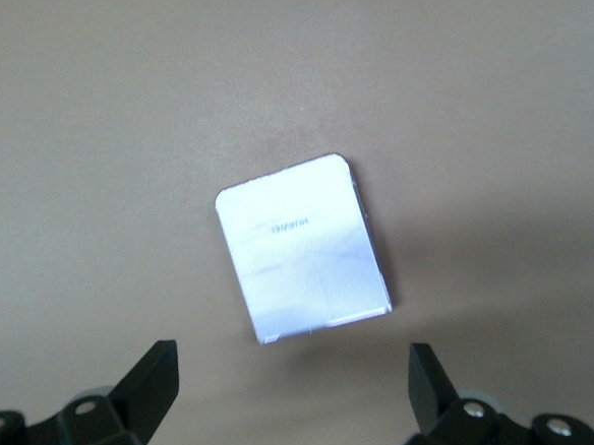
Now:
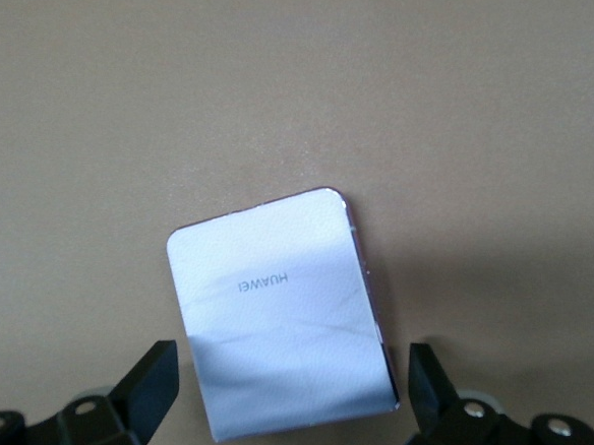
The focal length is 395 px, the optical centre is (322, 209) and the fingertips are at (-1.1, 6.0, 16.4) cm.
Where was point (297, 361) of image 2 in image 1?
[317, 281]
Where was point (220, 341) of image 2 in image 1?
[260, 270]
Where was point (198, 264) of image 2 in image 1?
[241, 215]
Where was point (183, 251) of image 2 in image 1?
[228, 206]
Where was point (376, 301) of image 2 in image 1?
[375, 243]
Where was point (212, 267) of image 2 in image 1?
[253, 216]
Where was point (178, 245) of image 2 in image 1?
[224, 202]
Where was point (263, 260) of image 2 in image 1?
[289, 209]
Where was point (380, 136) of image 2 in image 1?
[372, 113]
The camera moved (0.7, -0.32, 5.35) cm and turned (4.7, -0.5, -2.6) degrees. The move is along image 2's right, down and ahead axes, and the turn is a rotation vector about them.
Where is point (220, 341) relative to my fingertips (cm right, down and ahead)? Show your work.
Match in image 1: (260, 270)
Lens distortion: small
Corrected for the turn = (260, 270) rotated by (-4.7, 0.5, 2.6) degrees = (259, 301)
Parallax in y = 301 − 341 = -40 px
Pixels from centre = 301 − 209 = 92 px
Depth = (focal length × move down − pixels from centre × move ahead) ÷ parallax = (395 × (-0.32) − 92 × 5.35) ÷ (-40) = (-126.4 − 492.2) ÷ (-40) = -618.6 ÷ (-40) = 15.5 cm
Right of the camera = (x − centre x) × depth ÷ focal length = (220 − 322) × 15.5 ÷ 395 = -4.0 cm
Down from the camera = (y − centre y) × depth ÷ focal length = (341 − 209) × 15.5 ÷ 395 = 5.2 cm
Offset = (right, down, depth) − fingertips = (-4.0, 5.2, 15.5) − (-1.1, 6.0, 16.4) = (-2.9, -0.8, -0.9) cm
Would the fingertips close on that exact spot? maybe
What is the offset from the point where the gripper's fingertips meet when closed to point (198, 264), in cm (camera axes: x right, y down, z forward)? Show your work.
Match in image 1: (241, 215)
Lens distortion: small
Corrected for the turn = (241, 215) rotated by (-4.7, 0.5, 2.6) degrees = (243, 244)
Parallax in x = 243 − 198 = 45 px
Pixels from centre = 243 − 322 = -79 px
Depth = (focal length × move right − pixels from centre × move ahead) ÷ parallax = (395 × 0.7 − (-79) × 5.35) ÷ 45 = (276.5 − (-422.65)) ÷ 45 = 699.15 ÷ 45 = 15.5 cm
Right of the camera = (x − centre x) × depth ÷ focal length = (198 − 322) × 15.5 ÷ 395 = -4.9 cm
Down from the camera = (y − centre y) × depth ÷ focal length = (264 − 209) × 15.5 ÷ 395 = 2.2 cm
Offset = (right, down, depth) − fingertips = (-4.9, 2.2, 15.5) − (-1.1, 6.0, 16.4) = (-3.8, -3.8, -0.9) cm
Would the fingertips close on that exact spot? no
